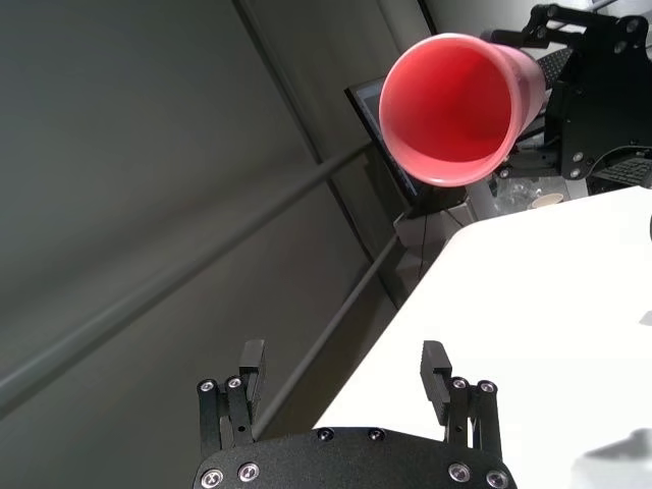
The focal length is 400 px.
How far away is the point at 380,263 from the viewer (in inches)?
50.84

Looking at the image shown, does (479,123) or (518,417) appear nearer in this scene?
(479,123)

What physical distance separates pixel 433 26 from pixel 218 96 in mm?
2582

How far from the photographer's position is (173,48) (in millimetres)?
1098

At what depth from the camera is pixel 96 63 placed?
91.7cm

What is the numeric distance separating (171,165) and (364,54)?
1.41 meters

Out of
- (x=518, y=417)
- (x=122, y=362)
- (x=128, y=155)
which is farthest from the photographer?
(x=128, y=155)

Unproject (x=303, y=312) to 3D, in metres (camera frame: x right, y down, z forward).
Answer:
(-0.061, 0.212, 1.240)

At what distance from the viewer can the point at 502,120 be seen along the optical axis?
0.791ft

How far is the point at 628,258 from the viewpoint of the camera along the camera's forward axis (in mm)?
513

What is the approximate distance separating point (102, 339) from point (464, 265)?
603 millimetres

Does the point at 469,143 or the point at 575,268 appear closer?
the point at 469,143

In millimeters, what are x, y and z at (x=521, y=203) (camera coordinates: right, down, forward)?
(550, -113, 1102)

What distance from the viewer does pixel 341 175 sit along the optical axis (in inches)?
61.97

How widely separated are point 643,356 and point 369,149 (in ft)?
3.81

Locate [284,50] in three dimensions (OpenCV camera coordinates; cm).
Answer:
(-14.3, -72.8, 149.6)

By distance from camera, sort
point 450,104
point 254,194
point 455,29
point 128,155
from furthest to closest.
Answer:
point 455,29, point 254,194, point 128,155, point 450,104

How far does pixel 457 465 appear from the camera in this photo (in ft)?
0.34

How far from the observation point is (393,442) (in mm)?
109

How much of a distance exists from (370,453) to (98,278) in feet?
2.78

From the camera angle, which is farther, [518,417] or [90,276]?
[90,276]

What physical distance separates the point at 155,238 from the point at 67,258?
0.19 metres

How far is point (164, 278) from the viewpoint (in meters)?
0.68
